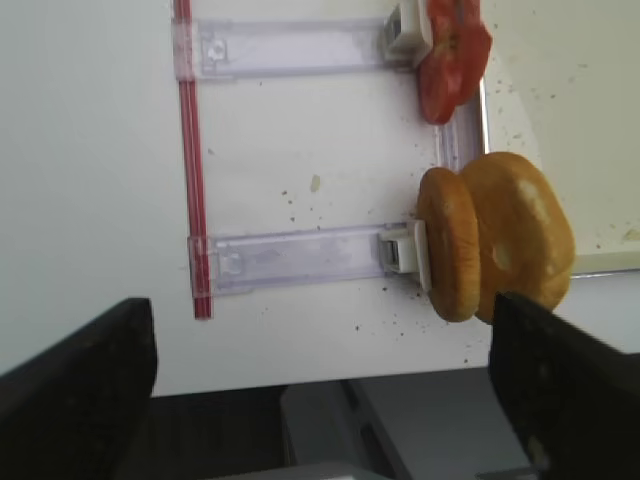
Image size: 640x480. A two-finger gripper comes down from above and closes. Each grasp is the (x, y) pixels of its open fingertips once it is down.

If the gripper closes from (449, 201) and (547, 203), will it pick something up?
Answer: No

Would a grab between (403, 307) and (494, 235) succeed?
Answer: Yes

